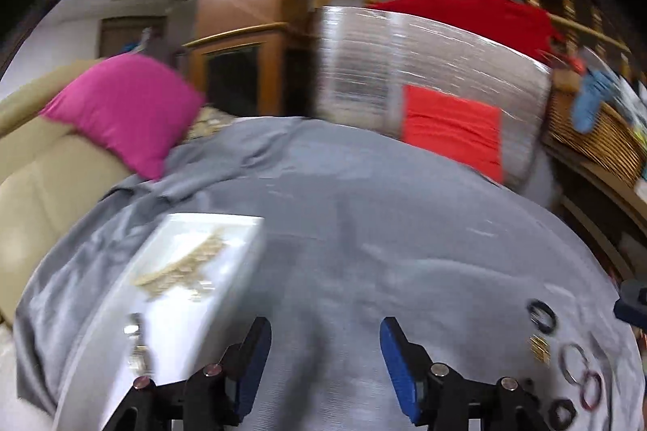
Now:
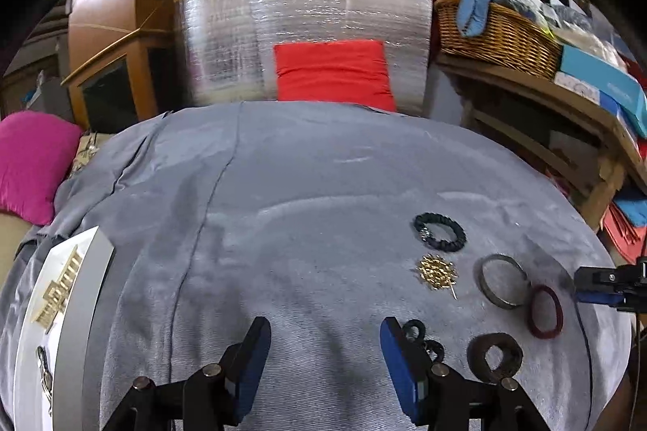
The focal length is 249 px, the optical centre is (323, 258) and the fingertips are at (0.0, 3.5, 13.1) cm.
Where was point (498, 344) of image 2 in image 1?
[564, 406]
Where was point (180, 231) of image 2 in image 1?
[344, 253]
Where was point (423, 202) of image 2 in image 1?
[533, 288]
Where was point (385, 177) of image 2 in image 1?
[507, 257]
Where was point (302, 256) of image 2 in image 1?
[453, 312]
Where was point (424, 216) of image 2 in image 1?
[535, 301]
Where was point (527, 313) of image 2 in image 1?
[581, 389]
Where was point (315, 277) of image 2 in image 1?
[463, 333]
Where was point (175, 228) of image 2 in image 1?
[341, 249]
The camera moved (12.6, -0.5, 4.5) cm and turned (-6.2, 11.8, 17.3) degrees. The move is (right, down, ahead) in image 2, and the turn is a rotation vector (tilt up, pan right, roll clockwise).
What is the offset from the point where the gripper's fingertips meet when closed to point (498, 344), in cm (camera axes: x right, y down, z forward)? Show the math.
Match in image 1: (564, 406)
Lens distortion: too large to triangulate
Depth by eye ≈ 15.7 cm
Right of the camera ≈ 14.3 cm
Down from the camera ≈ 7.0 cm
From the fingertips = (right, down, depth) - fingertips = (14.3, 7.0, 15.7) - (0.0, 3.5, 13.1) = (14.3, 3.5, 2.6) cm
Is that point where the fingertips would close? no
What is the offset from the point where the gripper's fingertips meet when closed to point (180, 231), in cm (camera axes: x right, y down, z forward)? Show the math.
Match in image 1: (344, 253)
Lens distortion: too large to triangulate
Depth by eye ≈ 26.1 cm
Right of the camera ≈ -17.1 cm
Down from the camera ≈ -3.2 cm
From the fingertips = (right, down, depth) - fingertips = (-17.1, -3.2, 26.1) - (0.0, 3.5, 13.1) = (-17.1, -6.7, 13.0) cm
Is that point where the fingertips would close? no
